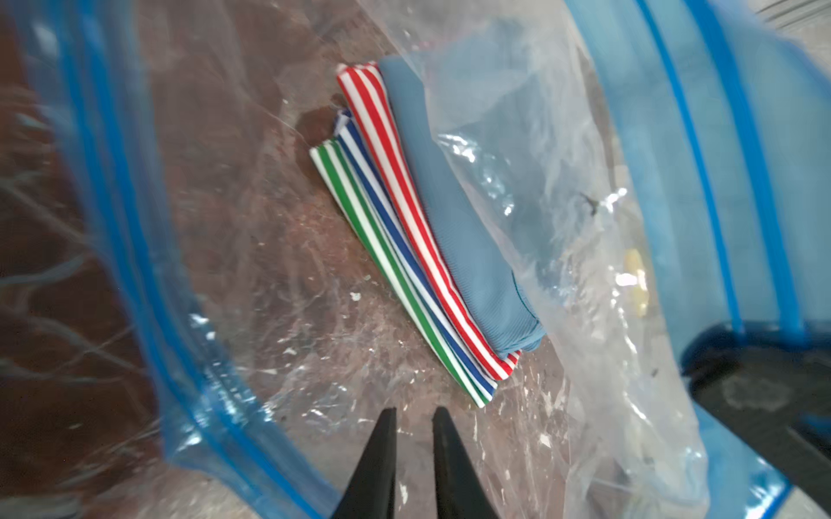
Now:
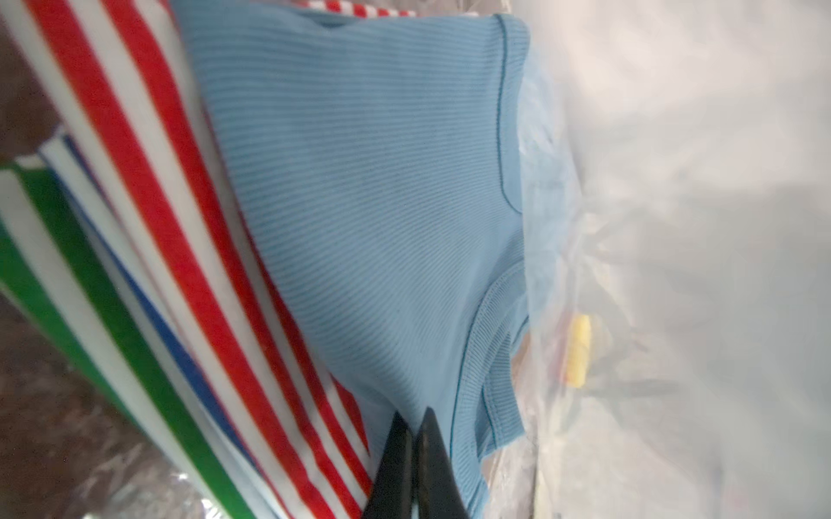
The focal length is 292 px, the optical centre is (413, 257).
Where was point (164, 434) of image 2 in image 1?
[387, 241]
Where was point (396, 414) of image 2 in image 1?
moved
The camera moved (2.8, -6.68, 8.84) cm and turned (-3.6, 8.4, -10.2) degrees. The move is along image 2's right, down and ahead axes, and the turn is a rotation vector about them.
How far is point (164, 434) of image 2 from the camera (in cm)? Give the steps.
Same point in image 1: (387, 241)
Lens distortion: small, but non-square pixels can throw off triangulation
Depth by eye ≈ 7.5 cm
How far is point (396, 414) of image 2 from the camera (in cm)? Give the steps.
Same point in image 1: it moved, so can't triangulate
Depth by eye ≈ 8.9 cm
